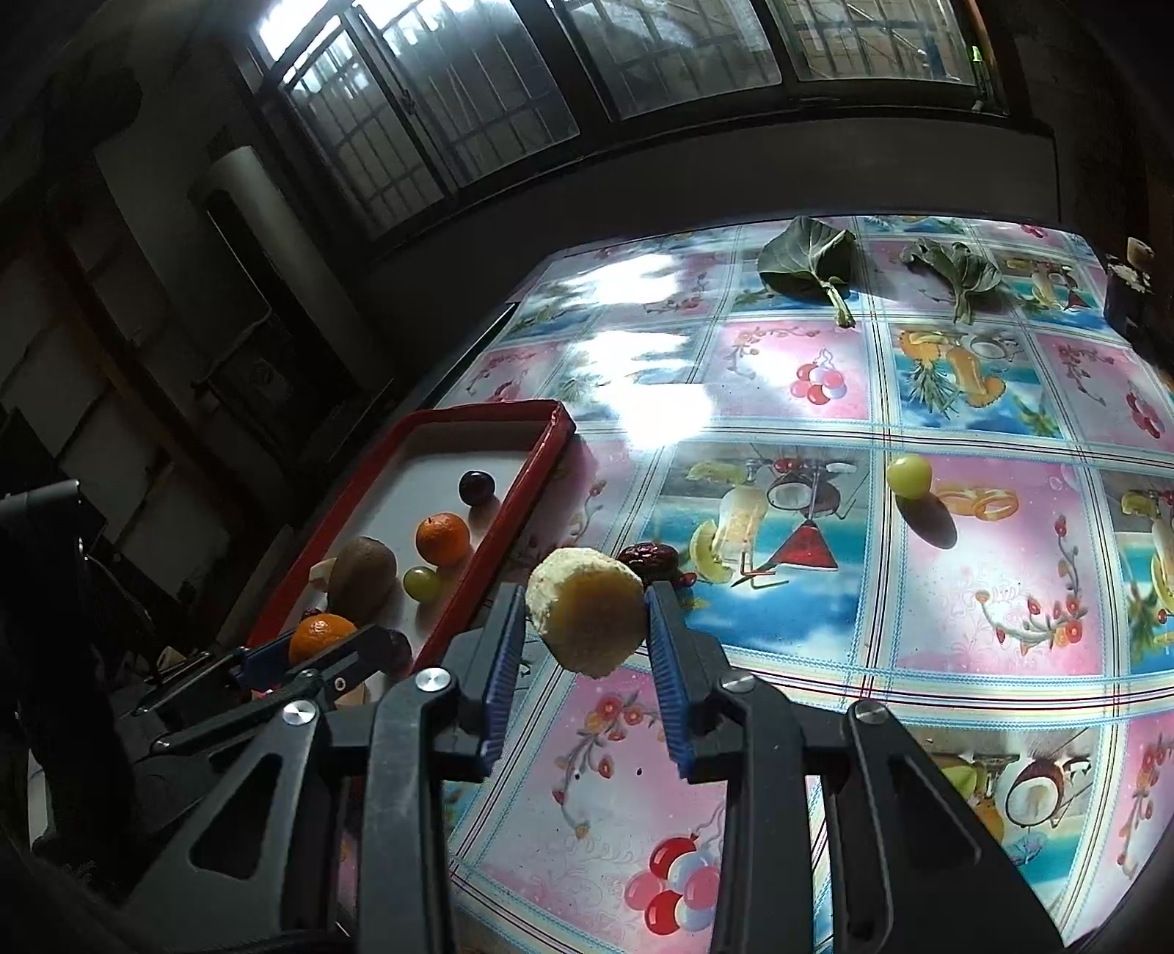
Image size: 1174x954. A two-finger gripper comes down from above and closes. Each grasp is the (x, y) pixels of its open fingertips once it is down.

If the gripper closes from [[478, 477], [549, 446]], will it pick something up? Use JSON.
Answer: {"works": false, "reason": "misses"}

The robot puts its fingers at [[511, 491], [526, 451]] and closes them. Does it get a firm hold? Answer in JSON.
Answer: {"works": false, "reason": "misses"}

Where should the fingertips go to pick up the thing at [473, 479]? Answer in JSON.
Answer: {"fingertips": [[449, 511], [520, 481]]}

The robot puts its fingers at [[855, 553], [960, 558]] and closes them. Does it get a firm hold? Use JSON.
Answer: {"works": false, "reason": "misses"}

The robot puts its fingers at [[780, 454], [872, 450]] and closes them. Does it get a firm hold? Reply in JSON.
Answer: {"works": false, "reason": "misses"}

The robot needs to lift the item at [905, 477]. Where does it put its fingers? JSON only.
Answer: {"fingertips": [[869, 511], [940, 463]]}

